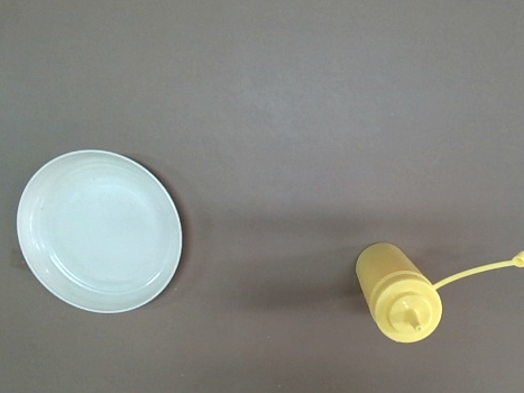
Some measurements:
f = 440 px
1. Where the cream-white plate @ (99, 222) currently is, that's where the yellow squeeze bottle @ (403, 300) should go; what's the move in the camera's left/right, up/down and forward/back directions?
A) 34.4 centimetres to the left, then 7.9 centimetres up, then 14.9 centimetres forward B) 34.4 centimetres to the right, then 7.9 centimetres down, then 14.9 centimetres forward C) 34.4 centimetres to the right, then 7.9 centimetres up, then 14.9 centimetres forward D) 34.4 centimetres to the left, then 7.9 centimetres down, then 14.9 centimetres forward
A
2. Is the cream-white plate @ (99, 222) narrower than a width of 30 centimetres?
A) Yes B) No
A
